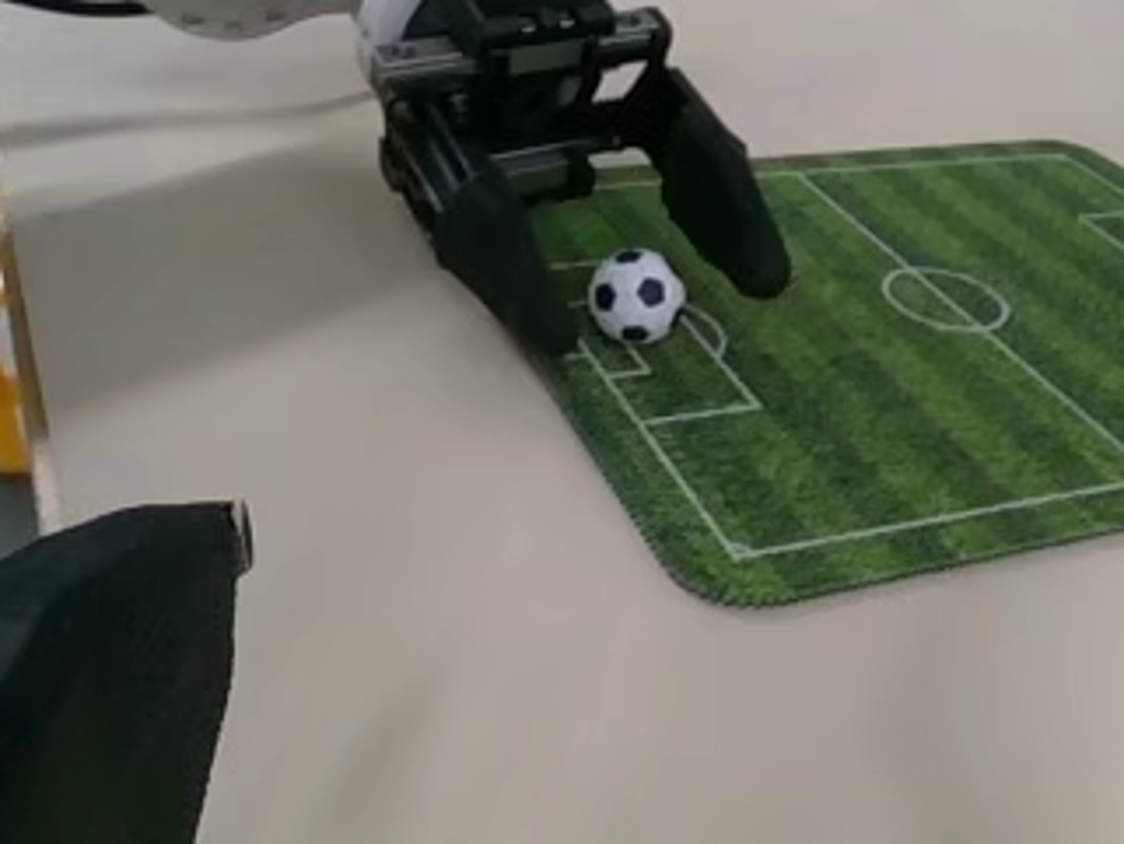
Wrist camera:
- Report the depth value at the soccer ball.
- 0.326 m
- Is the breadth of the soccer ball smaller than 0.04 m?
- Yep
